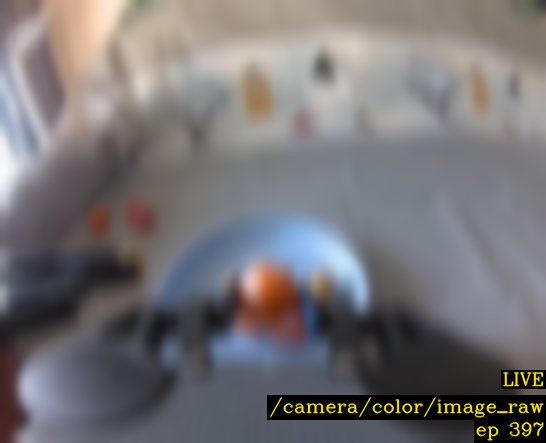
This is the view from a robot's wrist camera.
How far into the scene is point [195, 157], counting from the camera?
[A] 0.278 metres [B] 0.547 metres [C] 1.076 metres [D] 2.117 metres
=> [B] 0.547 metres
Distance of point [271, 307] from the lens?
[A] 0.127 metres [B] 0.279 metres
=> [A] 0.127 metres
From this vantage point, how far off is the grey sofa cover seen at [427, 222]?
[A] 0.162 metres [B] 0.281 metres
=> [B] 0.281 metres
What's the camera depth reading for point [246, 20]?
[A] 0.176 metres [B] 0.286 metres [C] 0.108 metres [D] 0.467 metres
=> [D] 0.467 metres
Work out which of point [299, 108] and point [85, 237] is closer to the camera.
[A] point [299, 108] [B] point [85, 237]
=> [B] point [85, 237]
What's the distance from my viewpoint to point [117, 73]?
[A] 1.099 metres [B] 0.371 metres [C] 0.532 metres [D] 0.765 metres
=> [C] 0.532 metres
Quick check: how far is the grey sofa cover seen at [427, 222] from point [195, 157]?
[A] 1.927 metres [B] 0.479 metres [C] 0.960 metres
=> [B] 0.479 metres
